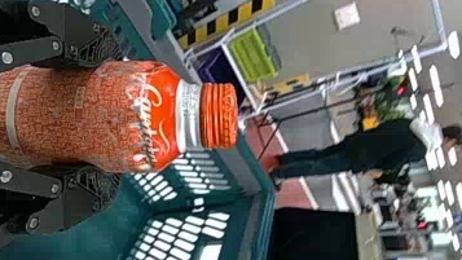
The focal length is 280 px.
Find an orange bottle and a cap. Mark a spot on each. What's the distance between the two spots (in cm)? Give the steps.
Orange bottle: at (115, 117), depth: about 13.0 cm
Cap: at (218, 97), depth: about 14.4 cm
Difference in the image plane: about 4.8 cm
Depth difference = 14.4 - 13.0 = 1.4 cm
Total distance = sqrt(difference in the image plane^2 + depth difference^2) = sqrt(4.8^2 + 1.4^2) = 5.0 cm
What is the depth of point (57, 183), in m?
0.119
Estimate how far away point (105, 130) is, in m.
0.132
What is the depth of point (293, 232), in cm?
221.9
